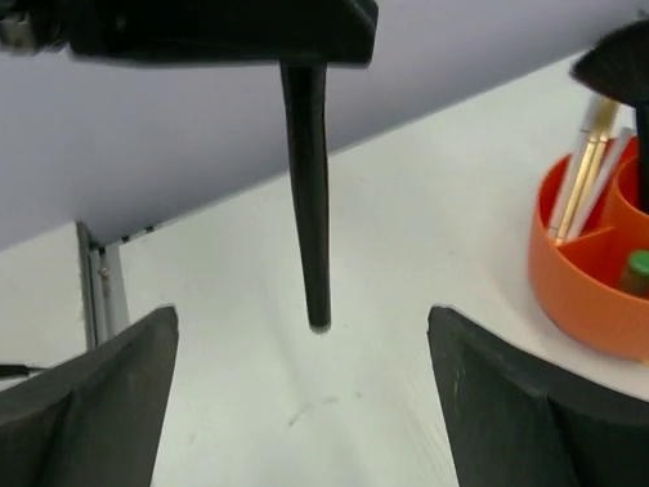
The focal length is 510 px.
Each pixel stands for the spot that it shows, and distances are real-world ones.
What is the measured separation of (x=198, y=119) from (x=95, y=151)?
0.362ft

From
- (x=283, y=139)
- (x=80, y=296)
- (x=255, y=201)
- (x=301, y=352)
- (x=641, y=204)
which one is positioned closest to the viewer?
(x=641, y=204)

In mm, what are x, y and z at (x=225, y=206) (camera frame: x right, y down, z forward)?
(-108, -40, 549)

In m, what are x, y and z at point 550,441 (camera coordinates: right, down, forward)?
(0.034, 0.030, 0.076)

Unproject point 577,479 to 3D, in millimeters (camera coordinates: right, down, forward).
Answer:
(34, 32, 69)

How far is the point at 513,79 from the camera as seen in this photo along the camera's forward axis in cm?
65.0

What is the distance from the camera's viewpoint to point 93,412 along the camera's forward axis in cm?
8.9

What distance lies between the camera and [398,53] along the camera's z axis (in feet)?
1.846

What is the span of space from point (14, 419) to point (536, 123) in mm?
563

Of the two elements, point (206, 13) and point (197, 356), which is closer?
point (206, 13)

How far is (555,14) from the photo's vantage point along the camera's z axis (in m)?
0.606

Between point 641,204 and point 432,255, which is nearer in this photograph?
point 641,204

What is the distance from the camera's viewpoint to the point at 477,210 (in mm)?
482

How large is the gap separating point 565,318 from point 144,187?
0.439 meters

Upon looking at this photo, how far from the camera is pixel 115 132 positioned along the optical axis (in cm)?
50.4

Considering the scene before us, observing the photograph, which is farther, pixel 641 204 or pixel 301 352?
pixel 301 352

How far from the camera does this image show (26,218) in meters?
0.535

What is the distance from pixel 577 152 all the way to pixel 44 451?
38.8 centimetres

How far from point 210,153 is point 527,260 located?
1.146 ft

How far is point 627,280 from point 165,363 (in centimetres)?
29.9

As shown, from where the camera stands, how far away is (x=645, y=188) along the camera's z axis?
0.332 m

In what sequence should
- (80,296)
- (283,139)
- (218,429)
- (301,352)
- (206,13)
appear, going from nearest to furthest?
(206,13) < (218,429) < (301,352) < (80,296) < (283,139)

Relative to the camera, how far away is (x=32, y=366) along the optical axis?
0.439 m
